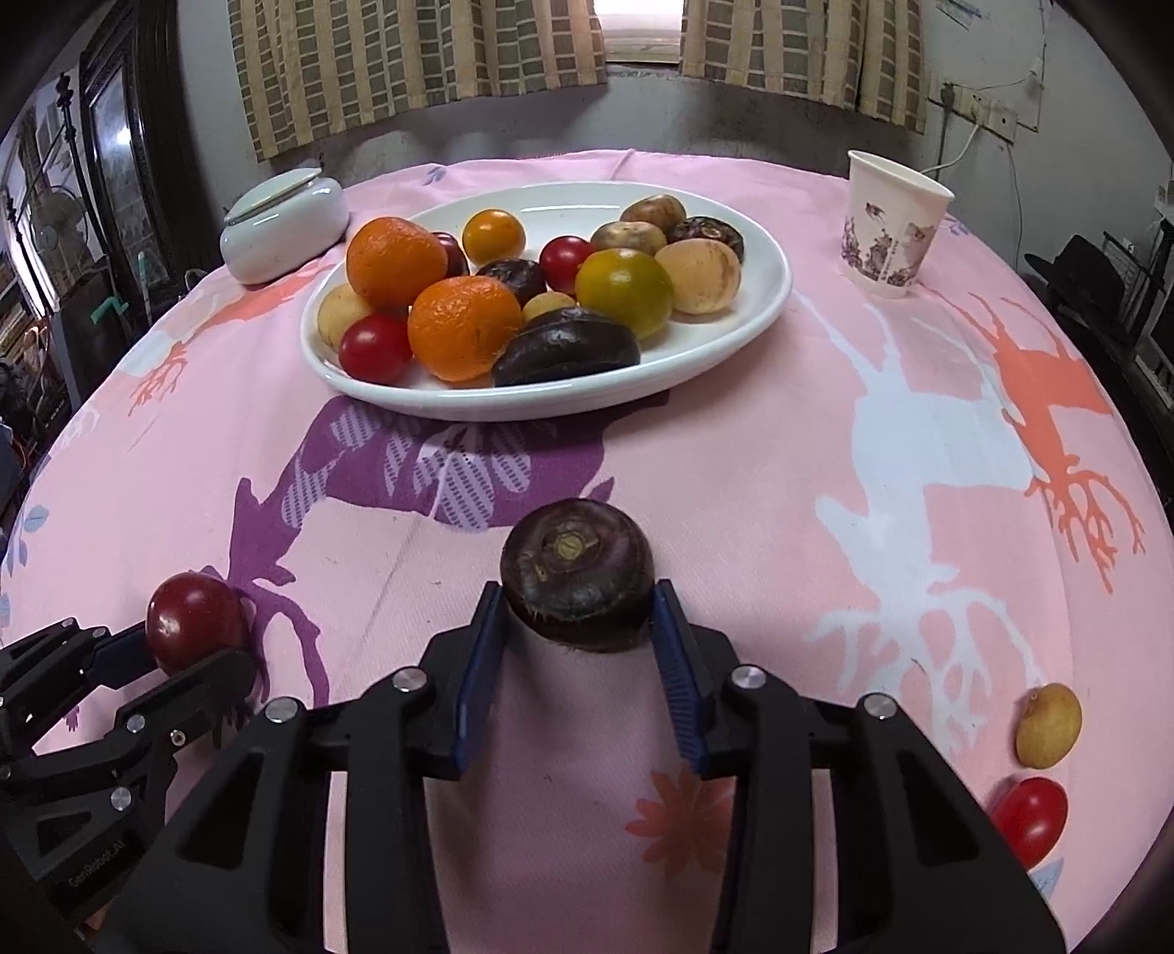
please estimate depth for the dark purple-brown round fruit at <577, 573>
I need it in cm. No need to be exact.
11 cm
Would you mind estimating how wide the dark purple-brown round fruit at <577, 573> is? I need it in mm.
40 mm
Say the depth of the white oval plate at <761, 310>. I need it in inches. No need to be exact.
6 in
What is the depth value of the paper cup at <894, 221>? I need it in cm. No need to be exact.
18 cm
